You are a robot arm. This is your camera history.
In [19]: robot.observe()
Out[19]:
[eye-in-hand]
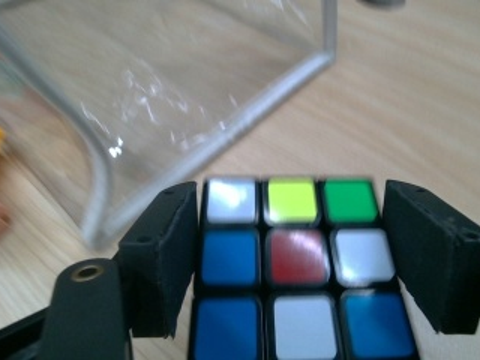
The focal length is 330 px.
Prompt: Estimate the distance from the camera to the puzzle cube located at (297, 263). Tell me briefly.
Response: The puzzle cube located at (297, 263) sits about 8.3 cm away.

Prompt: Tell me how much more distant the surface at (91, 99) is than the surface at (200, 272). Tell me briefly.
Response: by 13.3 cm

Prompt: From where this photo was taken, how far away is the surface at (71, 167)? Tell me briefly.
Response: Depth: 18.3 cm.

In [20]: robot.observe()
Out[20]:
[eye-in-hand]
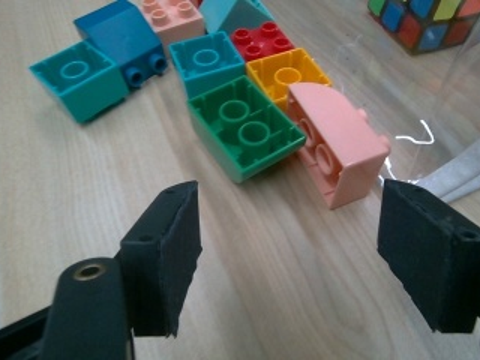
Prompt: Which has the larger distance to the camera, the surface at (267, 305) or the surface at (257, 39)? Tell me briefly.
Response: The surface at (257, 39), by depth.

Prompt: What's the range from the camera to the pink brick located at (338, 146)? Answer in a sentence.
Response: The camera is 12.0 cm from the pink brick located at (338, 146).

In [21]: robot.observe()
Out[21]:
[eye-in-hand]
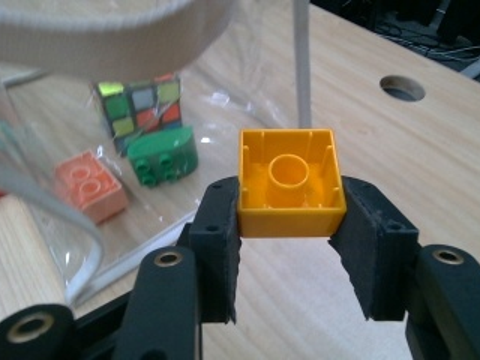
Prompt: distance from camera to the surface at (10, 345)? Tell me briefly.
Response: It's roughly 5.0 cm from the lens.

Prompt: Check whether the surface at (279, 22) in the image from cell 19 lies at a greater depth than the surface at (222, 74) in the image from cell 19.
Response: yes

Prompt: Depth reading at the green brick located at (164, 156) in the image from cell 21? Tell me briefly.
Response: Around 23.1 cm.

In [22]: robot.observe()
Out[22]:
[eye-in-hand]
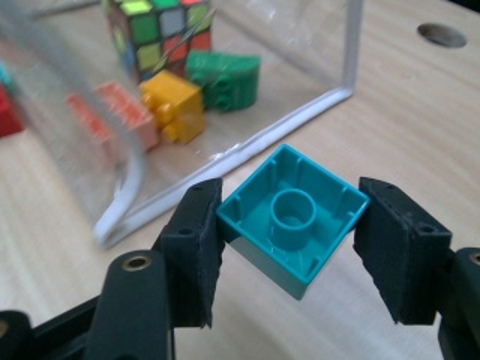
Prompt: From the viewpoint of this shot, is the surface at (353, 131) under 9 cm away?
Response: no

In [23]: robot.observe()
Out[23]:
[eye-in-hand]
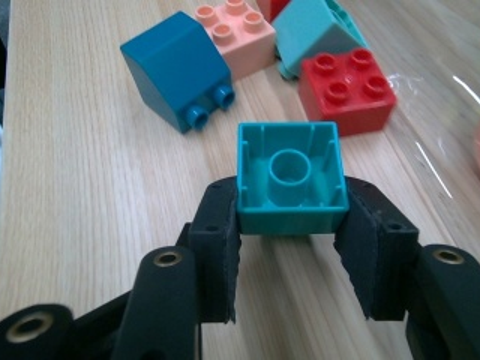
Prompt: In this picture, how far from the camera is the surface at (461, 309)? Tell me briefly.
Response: Maybe 4.9 cm.

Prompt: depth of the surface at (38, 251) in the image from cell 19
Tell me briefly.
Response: Estimated at 15.5 cm.

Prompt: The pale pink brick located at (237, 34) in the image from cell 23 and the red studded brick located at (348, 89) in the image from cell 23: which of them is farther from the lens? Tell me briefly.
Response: That's the pale pink brick.

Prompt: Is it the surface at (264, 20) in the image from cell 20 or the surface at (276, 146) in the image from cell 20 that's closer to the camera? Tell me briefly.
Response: That's the surface at (276, 146) in the image from cell 20.

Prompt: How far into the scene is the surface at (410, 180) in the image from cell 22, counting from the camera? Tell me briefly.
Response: Roughly 19.6 cm.

